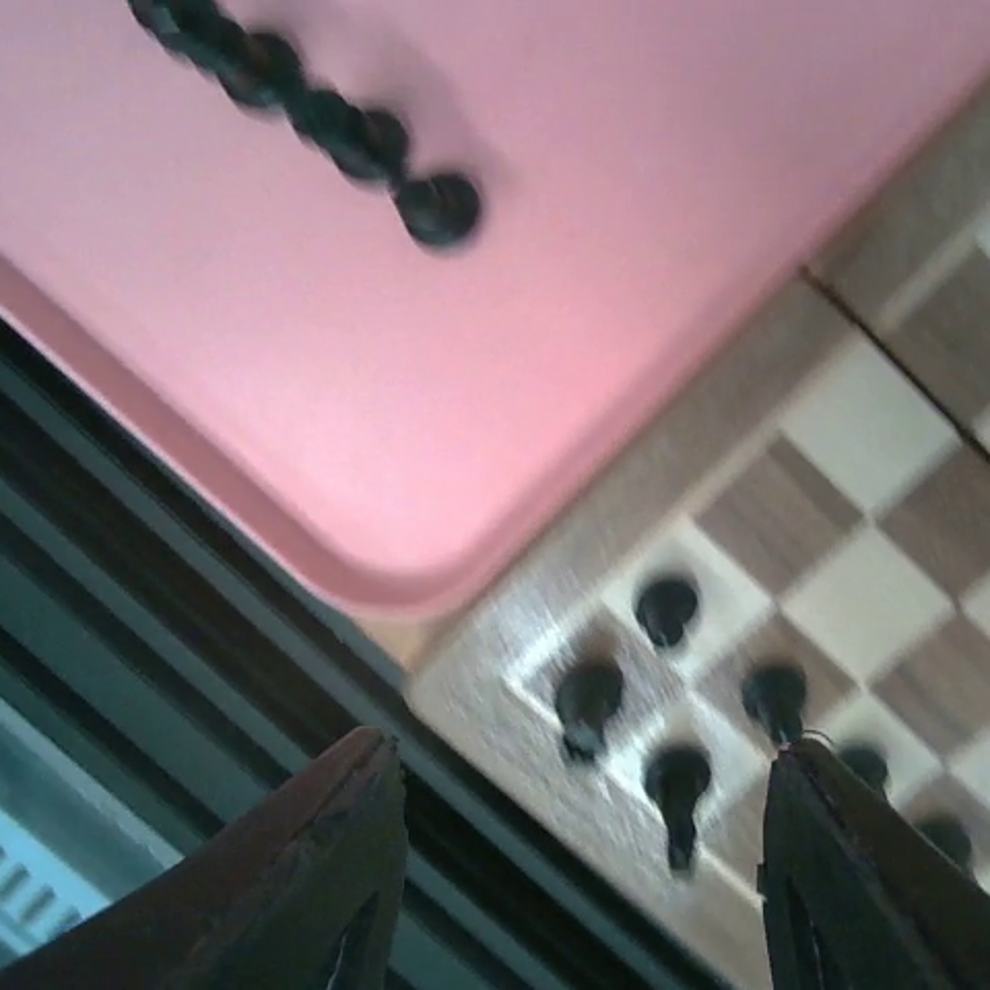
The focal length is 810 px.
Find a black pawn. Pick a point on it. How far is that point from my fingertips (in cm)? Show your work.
Where the fingertips would meet: pixel (591, 780), depth ≈ 9.5 cm
Black pawn: pixel (588, 696), depth ≈ 19.5 cm
Forward = object depth − fingertip depth = 19.5 − 9.5 = 10.0 cm
Right of the fingertips ≈ 0.0 cm
Down from the fingertips ≈ 1.5 cm
Total distance = √(forward² + right² + down²) = √(10.0² + 0.0² + 1.5²) = 10.1 cm
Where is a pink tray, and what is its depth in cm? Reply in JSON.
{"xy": [390, 407], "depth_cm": 21.3}
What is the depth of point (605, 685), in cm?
19.9
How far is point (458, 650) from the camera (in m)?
0.204
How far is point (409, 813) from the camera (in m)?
0.253
